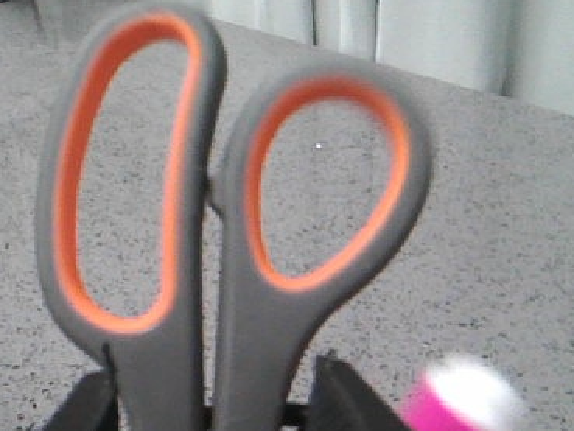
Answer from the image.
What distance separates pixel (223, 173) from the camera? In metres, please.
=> 0.111 m.
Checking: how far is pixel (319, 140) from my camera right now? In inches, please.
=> It's about 19.9 in away.
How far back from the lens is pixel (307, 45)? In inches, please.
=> It's about 27.0 in away.
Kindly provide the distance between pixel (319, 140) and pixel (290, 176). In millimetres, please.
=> Approximately 54 mm.
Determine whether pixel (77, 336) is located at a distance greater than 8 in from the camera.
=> No.
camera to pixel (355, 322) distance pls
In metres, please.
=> Pixel (355, 322) sits about 0.335 m away.
